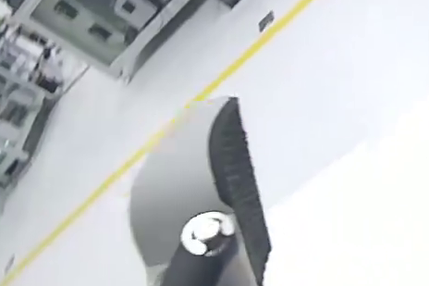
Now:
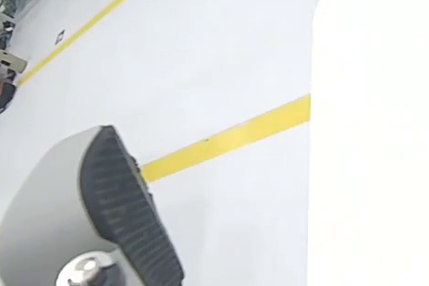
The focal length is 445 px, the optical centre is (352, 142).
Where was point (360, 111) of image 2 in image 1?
out of view
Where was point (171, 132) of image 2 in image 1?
out of view
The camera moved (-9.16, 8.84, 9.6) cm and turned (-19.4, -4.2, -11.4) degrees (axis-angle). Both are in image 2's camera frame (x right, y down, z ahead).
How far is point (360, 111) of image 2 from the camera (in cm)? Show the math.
Match in image 1: out of view, so can't triangulate
Depth by eye: about 50.4 cm
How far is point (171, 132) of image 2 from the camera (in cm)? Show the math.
Match in image 1: out of view, so can't triangulate
Depth by eye: about 189.7 cm
